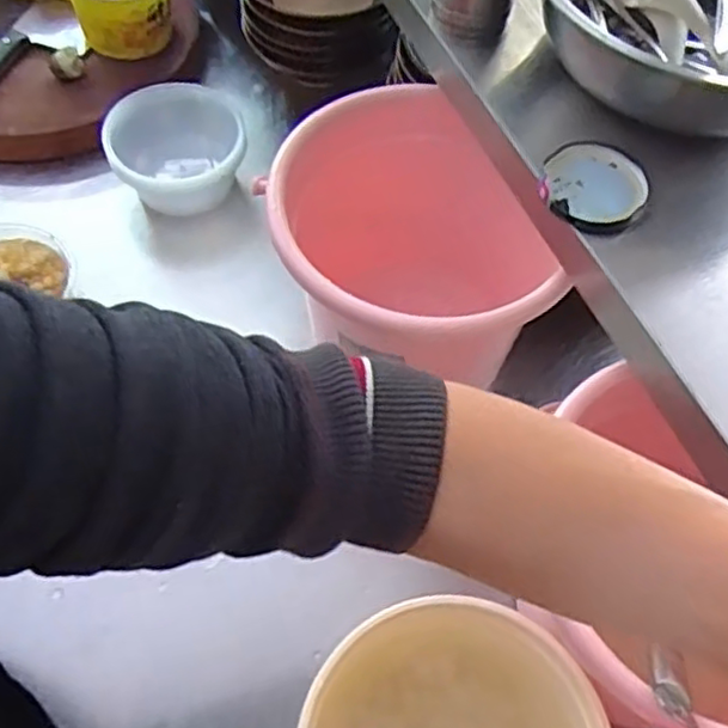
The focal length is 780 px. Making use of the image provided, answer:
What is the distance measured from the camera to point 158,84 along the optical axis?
87.3 centimetres

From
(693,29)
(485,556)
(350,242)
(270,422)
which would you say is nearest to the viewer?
(270,422)

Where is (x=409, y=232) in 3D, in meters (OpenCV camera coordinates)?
(0.042, -0.122, 0.717)

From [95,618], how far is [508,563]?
1.556 feet

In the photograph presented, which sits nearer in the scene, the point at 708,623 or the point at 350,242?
the point at 708,623

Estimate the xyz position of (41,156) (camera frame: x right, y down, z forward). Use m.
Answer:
(-0.366, -0.237, 0.889)

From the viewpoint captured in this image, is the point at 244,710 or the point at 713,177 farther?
the point at 244,710

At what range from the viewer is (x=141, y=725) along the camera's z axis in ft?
2.047

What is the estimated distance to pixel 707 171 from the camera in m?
0.562

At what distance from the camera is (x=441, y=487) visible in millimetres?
279

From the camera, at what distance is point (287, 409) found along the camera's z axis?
0.849 feet

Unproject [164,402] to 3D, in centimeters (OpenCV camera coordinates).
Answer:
(-5.6, 1.1, 22.1)

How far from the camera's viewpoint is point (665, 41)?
531 mm

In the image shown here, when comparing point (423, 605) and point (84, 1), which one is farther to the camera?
point (84, 1)

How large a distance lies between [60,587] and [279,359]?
0.472 meters

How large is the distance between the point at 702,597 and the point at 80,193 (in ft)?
2.757

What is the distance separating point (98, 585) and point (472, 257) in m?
0.433

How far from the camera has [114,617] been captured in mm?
649

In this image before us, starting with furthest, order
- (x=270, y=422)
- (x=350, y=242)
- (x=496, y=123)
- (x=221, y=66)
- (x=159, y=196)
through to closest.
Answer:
(x=221, y=66)
(x=159, y=196)
(x=350, y=242)
(x=496, y=123)
(x=270, y=422)

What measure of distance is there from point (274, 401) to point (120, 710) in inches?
18.91

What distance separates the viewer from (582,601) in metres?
0.277

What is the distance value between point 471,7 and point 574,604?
1.540 ft

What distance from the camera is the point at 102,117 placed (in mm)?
851
